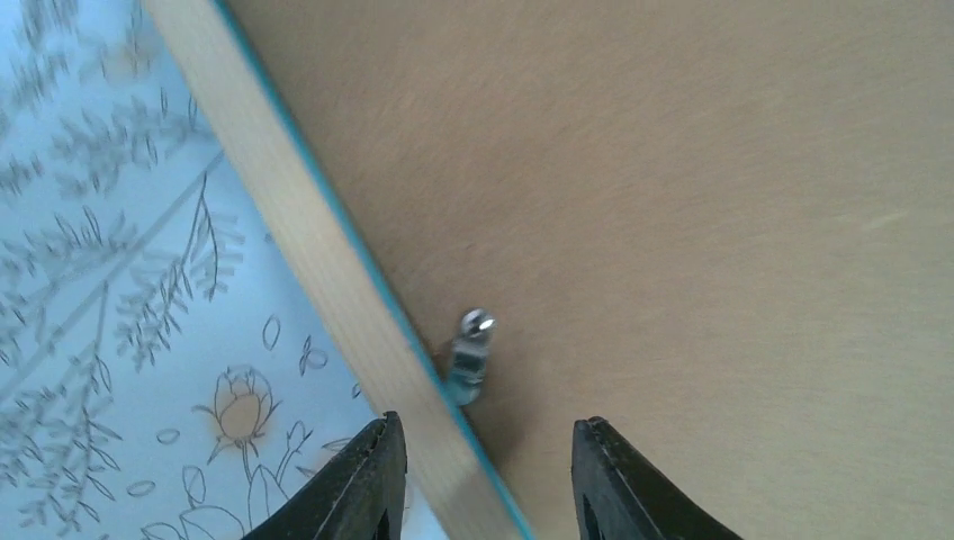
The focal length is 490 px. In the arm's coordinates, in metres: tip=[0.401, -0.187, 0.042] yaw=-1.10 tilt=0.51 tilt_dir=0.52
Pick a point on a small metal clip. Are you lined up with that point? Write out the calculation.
Small metal clip: pixel (478, 323)
Where the gripper would land: (491, 414)
Offset right in the image ≈ -0.003 m
Offset up in the image ≈ 0.023 m
Image right, in the arm's axes = (cos(yaw), sin(yaw)) = (cos(-1.10), sin(-1.10)) = (0.454, -0.891)
Image up, in the arm's axes = (-sin(yaw), cos(yaw)) = (0.891, 0.454)
Move = offset right × image right + offset up × image up = -0.003 × (0.454, -0.891) + 0.023 × (0.891, 0.454) = (0.019, 0.013) m
Goal = tip + move = (0.401, -0.187) + (0.019, 0.013) = (0.420, -0.174) m
Distance to move = √(0.019² + 0.013²) = 0.023 m
Lined up (within 0.02 m)? 0.023 ≥ 0.02, so no
